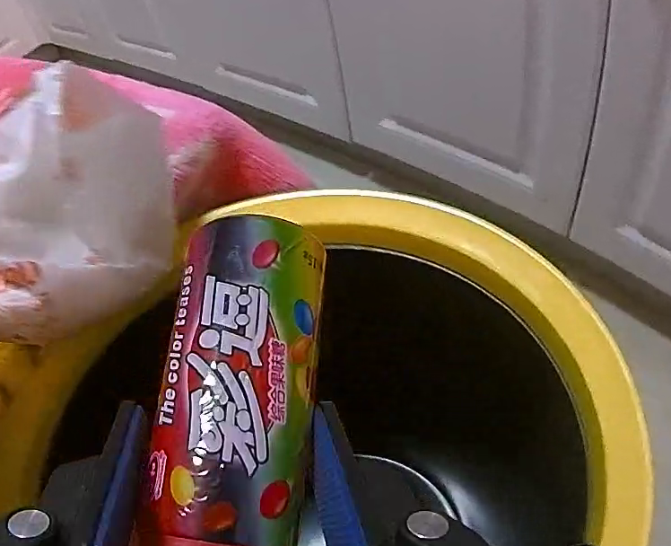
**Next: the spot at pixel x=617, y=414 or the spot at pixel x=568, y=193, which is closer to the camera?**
spot at pixel x=617, y=414

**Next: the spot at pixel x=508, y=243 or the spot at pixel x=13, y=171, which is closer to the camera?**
spot at pixel x=13, y=171

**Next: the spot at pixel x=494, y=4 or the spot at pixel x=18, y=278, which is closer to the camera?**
spot at pixel x=18, y=278

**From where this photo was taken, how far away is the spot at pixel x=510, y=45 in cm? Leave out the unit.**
58.6

